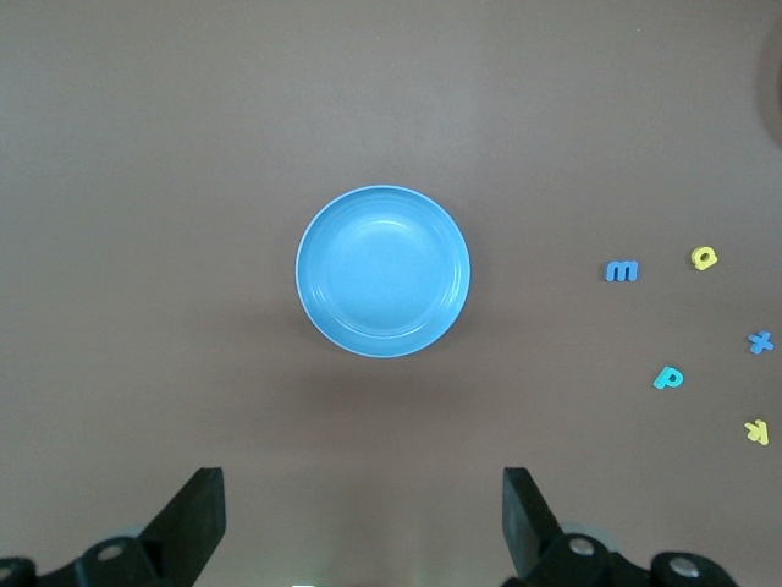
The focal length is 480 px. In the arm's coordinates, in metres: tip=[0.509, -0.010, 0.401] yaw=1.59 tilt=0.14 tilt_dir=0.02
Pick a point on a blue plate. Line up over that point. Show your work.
Blue plate: at (384, 259)
Spot straight below the gripper: (385, 276)
Offset right in the image: about -0.001 m
Offset up in the image: about 0.019 m
Image right, in the arm's axes = (cos(yaw), sin(yaw)) = (cos(1.59), sin(1.59)) = (-0.019, 1.000)
Image up, in the arm's axes = (-sin(yaw), cos(yaw)) = (-1.000, -0.019)
Move = offset right * image right + offset up * image up = -0.001 * (-0.019, 1.000) + 0.019 * (-1.000, -0.019) = (-0.019, -0.001) m
Goal = tip + move = (0.509, -0.010) + (-0.019, -0.001) = (0.490, -0.011) m
Length of the move = sqrt((-0.019)^2 + (-0.001)^2) = 0.019 m
Lined up before the move (within 0.02 m)? 0.019 < 0.02, so yes
